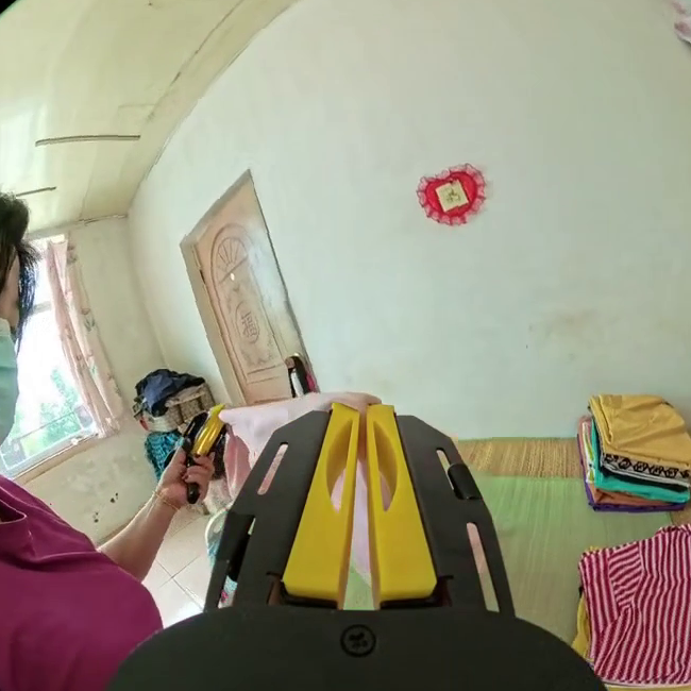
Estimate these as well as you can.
camera depth of point (496, 205): 94.3 centimeters
spatial distance point (259, 553) to point (459, 405): 124.5 centimeters
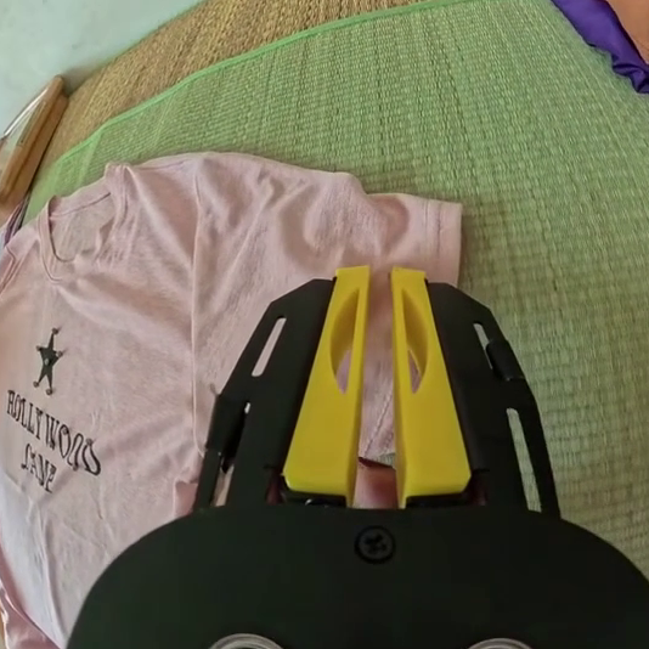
camera depth of point (154, 208): 25.9 centimeters
spatial distance point (564, 317) to point (91, 349): 34.5 centimeters
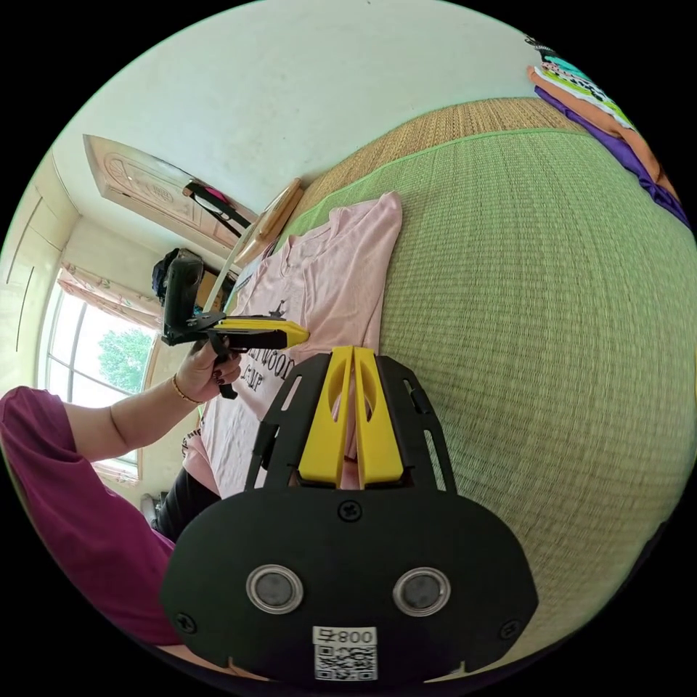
camera depth of point (343, 282): 23.3 centimeters
spatial distance point (347, 328) to point (206, 375): 17.6 centimeters
